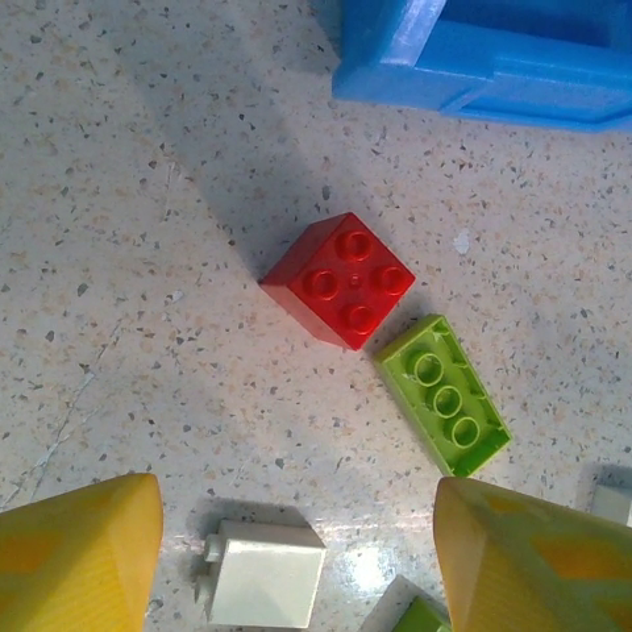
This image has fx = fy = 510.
Input: Please determine whether the square red brick near x=342, y=279 exceeds 6 centimetres in straight-line distance from the gripper's fingertips.
(a) No (b) Yes
Output: (b)
Input: Does shifting the gripper rightward move it toward the cream brick near x=265, y=573?
(a) Yes (b) No
Output: (b)
Input: In the picture, does the path from the square red brick near x=342, y=279 to the cream brick near x=265, y=573 go down or up?
(a) up (b) down
Output: (b)
Input: Would advancing the gripper 10 centimetres along its pointing direction leave the fingertips short of the point level with the cream brick near x=265, y=573?
(a) Yes (b) No
Output: (b)
